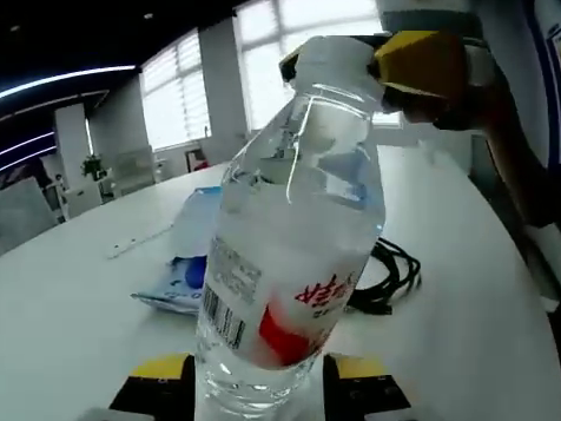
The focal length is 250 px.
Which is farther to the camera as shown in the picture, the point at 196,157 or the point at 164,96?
the point at 164,96

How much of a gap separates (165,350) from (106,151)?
6674mm

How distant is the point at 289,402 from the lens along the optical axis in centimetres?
11.6

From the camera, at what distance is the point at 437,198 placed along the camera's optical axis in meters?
0.456

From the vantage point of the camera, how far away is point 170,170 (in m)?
3.406

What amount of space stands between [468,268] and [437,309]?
0.303 feet

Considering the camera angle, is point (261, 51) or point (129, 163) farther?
point (261, 51)

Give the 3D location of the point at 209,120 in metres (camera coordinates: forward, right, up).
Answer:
(3.286, -0.985, 1.290)

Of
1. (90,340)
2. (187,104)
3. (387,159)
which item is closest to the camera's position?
(90,340)

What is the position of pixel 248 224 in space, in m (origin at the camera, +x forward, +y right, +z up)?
(0.072, -0.009, -0.004)

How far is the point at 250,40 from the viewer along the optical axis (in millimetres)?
2598

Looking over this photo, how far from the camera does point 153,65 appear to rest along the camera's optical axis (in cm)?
358.1

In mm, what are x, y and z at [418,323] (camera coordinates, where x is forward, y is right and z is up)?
(163, 113, -87)

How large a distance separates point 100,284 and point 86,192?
2896 mm

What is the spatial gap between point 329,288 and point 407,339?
5.23 inches

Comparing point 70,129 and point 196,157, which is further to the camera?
point 70,129

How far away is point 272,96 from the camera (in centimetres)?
274.6

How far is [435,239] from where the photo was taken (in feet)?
0.953

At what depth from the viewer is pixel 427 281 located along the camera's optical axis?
213 mm

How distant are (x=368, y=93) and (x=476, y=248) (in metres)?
0.313

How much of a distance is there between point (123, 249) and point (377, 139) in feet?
7.802

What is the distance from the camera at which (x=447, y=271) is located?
0.726 ft

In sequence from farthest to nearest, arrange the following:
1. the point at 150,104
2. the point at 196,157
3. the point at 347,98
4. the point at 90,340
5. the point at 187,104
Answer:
1. the point at 150,104
2. the point at 187,104
3. the point at 196,157
4. the point at 90,340
5. the point at 347,98
